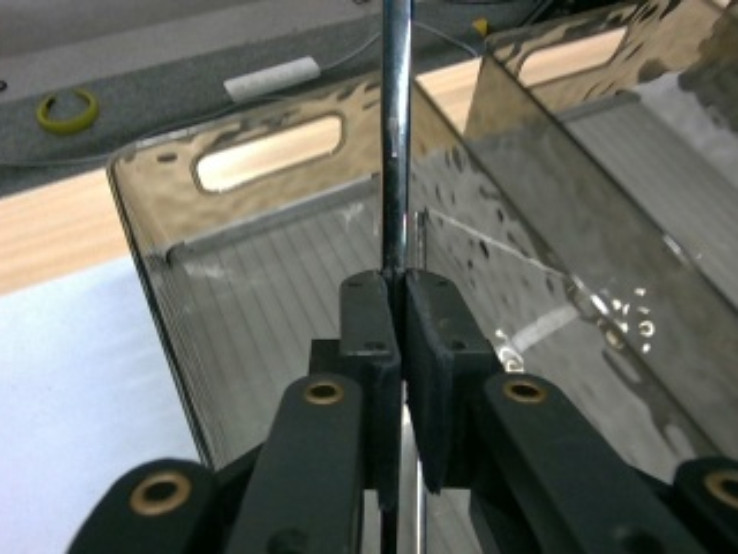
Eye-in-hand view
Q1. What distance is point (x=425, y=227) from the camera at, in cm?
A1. Point (x=425, y=227) sits about 29.5 centimetres away.

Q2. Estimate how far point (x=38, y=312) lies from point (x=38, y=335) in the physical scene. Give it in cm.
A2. Just about 1.4 centimetres.

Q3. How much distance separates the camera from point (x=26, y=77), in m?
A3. Roughly 1.395 metres from the viewpoint.

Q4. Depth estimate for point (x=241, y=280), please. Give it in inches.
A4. It's 10.9 inches away.

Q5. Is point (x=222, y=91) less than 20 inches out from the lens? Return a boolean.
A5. False

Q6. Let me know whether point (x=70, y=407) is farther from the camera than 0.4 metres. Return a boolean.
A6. False

